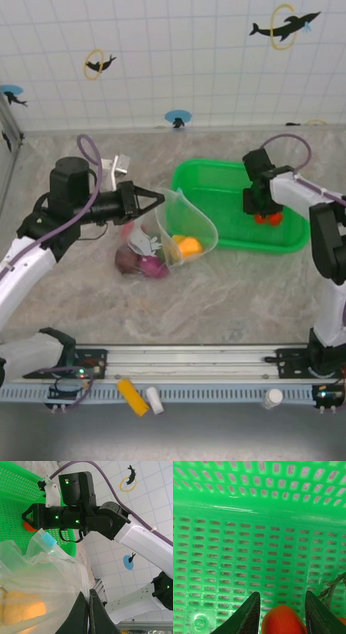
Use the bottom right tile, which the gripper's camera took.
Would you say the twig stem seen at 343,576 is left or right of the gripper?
Right
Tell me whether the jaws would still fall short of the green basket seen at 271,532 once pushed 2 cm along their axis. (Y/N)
Y
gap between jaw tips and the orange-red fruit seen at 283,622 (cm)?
1.4 cm
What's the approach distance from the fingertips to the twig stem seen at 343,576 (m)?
0.025 m
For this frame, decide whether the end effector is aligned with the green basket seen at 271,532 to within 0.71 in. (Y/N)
N
